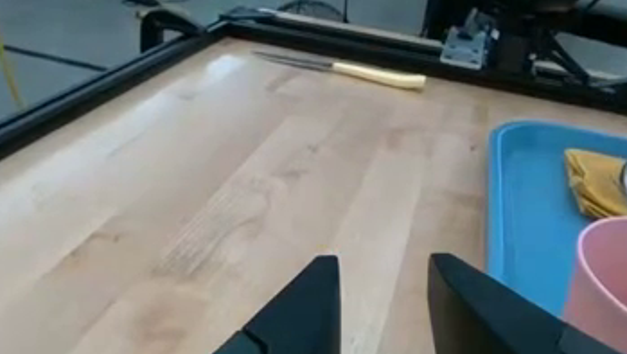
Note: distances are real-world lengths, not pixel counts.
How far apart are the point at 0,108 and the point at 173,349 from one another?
2.307 m

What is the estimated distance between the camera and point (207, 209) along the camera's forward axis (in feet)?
1.329

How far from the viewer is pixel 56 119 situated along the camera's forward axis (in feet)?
1.595

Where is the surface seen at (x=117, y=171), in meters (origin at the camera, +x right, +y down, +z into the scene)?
(-0.146, -0.004, 0.436)

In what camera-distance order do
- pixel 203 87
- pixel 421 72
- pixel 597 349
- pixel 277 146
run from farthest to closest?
1. pixel 421 72
2. pixel 203 87
3. pixel 277 146
4. pixel 597 349

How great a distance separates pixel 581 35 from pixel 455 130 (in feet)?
1.915

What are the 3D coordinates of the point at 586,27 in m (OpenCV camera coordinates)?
(0.478, -0.261, 1.000)

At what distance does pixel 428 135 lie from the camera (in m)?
0.554

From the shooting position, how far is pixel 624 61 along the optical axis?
0.974 m

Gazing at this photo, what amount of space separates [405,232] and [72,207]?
8.88 inches

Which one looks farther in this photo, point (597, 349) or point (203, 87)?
point (203, 87)

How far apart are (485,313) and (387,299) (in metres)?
0.268

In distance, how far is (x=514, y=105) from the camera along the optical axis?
65.4 cm

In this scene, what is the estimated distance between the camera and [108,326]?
30.1 centimetres

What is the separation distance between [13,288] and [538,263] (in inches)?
12.54

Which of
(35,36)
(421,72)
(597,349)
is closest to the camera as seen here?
(597,349)

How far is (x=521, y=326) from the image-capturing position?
7.5 cm

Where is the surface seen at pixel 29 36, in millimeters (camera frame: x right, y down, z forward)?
(-1456, -721, 2992)

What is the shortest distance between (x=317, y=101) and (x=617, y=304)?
44.4 centimetres

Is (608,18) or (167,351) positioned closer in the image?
(167,351)

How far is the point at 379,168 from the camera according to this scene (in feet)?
1.599

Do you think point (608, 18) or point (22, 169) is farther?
point (608, 18)

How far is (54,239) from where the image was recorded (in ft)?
1.173
